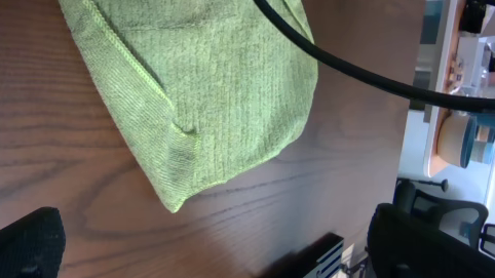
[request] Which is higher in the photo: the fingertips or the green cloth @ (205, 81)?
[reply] the green cloth @ (205, 81)
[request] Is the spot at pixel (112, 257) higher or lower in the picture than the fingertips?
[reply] lower
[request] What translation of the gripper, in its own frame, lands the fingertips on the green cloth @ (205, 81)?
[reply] 0.4 centimetres left, 4.0 centimetres down, 20.2 centimetres forward
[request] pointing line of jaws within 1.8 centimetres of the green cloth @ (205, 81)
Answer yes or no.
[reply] no
